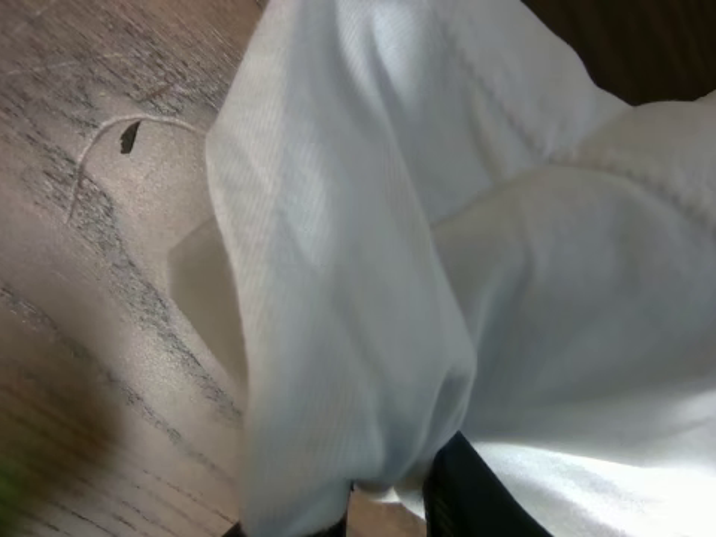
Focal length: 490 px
Could you estimate how far the spot at pixel [621, 269] is from the camera? Reply in plain English.
About 11.0 cm.

How far is the spot at pixel [352, 87] to the spot at pixel [208, 257]? Reply in plain English.
4.8 cm or so.

How far does the spot at pixel [41, 311] lie from the point of view of this shot? Reply in plain English.
Roughly 11.1 cm from the viewpoint.

Which is farther from the spot the photo was taken from, the spot at pixel [709, 366] or the spot at pixel [334, 410]? Reply in plain English.
Farther: the spot at pixel [709, 366]

what depth is the spot at pixel [648, 81] at
Reply in plain English.
Close to 10.1 cm.

Camera-to-spot at pixel [352, 87] range? Reply in plain English.
Maybe 9.3 cm.

From the camera, how far is the spot at pixel [208, 257]? Reply in plain English.
10.9 cm, roughly.

